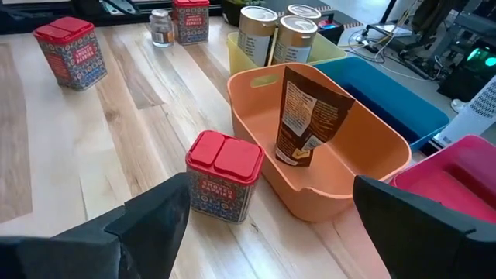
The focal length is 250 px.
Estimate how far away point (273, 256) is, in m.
0.246
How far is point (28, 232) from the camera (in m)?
0.228
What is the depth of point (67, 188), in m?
0.263
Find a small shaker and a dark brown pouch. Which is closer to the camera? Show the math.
Small shaker: at (160, 27), depth ≈ 46.8 cm
Dark brown pouch: at (306, 116), depth ≈ 27.8 cm
Comparison: 27.8 < 46.8
Closer: dark brown pouch
